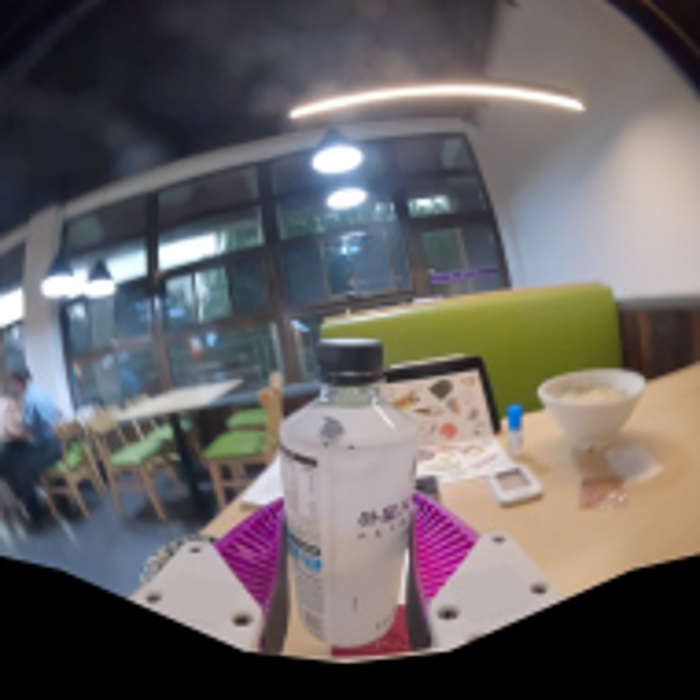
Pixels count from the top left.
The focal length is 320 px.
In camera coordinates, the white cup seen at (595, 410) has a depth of 0.34 meters.
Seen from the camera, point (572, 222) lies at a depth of 1.51 meters.
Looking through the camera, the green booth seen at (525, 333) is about 1.09 meters away.
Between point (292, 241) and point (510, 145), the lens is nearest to point (510, 145).
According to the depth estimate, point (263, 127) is 2.45 meters from the camera.
